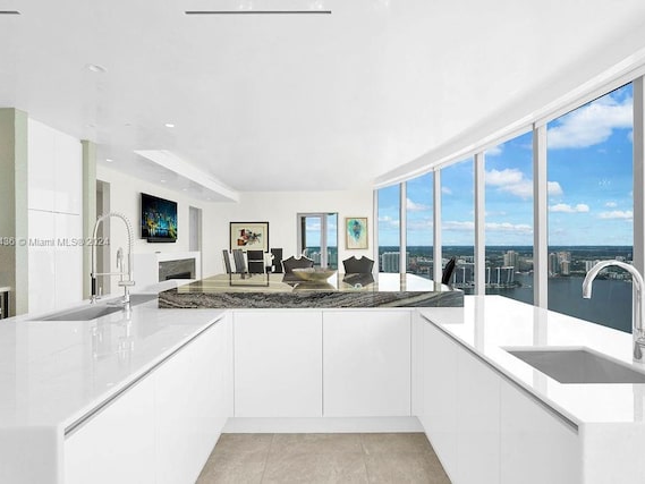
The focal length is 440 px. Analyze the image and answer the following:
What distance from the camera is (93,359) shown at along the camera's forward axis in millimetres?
1362

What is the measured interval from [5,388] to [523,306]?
2455 millimetres

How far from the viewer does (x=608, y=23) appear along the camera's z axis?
2.38m

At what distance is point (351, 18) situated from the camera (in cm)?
228

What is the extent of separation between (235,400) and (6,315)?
256 cm

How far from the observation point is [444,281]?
3606 millimetres

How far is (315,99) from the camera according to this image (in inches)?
145

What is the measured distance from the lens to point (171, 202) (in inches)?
356

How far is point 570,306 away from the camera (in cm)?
372

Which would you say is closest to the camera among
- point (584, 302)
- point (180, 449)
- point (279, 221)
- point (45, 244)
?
point (180, 449)

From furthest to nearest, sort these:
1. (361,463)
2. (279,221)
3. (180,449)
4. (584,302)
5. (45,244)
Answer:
(279,221), (45,244), (584,302), (361,463), (180,449)

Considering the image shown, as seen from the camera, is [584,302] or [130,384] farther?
[584,302]

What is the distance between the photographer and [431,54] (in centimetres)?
276

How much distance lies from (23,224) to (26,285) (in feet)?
1.79

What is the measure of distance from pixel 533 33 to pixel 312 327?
211 cm

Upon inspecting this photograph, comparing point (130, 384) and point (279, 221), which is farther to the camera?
point (279, 221)

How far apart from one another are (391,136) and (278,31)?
2.89m

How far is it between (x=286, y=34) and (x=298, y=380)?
2.01 meters

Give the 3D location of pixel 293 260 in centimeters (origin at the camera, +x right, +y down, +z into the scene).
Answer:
(-33, 20, 500)

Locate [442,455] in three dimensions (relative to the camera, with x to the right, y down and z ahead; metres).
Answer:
(0.57, 1.02, 2.11)

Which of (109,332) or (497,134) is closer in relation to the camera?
(109,332)

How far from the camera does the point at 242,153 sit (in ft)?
20.2

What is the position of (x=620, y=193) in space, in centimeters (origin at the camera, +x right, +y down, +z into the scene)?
(204, -33, 302)
